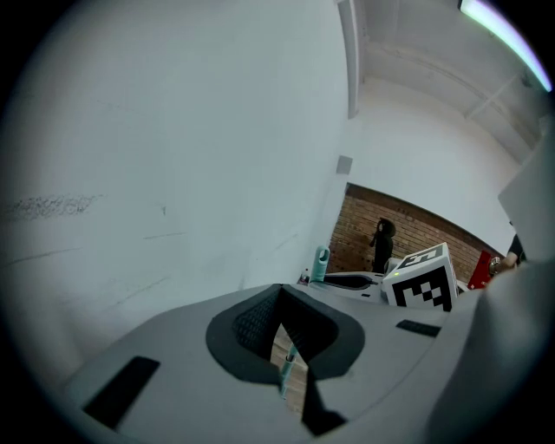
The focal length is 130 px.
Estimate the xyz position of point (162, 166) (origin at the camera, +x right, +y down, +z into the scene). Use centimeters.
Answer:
(-10.3, -4.9, 8.9)

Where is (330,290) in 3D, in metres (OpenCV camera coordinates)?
(0.072, 0.095, 0.160)

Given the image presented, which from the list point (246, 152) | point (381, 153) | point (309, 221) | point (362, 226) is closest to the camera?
point (246, 152)

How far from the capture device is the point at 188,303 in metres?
0.16

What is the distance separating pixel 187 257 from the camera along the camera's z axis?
0.471 feet

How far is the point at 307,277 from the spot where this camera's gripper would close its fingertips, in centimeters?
175.8

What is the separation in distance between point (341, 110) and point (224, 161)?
104.5cm

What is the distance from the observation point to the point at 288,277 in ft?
2.68

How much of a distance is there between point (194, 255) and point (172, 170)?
108 mm

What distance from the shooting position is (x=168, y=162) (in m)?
0.09

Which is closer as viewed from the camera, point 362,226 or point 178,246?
point 178,246

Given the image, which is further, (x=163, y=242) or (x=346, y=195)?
(x=346, y=195)

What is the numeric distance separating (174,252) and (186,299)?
0.09 meters

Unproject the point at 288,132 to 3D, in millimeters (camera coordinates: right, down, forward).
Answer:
(22, -195, 253)

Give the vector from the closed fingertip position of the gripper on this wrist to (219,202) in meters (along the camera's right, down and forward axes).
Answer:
(-0.087, -0.079, 0.056)

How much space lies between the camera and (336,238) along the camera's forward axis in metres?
1.69

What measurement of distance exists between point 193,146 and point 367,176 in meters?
1.67

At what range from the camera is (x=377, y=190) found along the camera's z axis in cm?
126.5

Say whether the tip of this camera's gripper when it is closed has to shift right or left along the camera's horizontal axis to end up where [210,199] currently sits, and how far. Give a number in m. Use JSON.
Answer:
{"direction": "left", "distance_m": 0.093}

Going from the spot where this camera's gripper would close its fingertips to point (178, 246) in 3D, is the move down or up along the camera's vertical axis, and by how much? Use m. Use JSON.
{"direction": "up", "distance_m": 0.024}

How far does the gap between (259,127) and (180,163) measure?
0.438 ft

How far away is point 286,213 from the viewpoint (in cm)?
40.3

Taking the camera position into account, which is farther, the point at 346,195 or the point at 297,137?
the point at 346,195

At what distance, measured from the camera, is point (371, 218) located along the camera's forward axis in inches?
58.21

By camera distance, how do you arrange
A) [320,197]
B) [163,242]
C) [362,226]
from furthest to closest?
[362,226] > [320,197] > [163,242]

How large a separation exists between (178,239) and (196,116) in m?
0.13

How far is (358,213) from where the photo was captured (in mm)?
1539
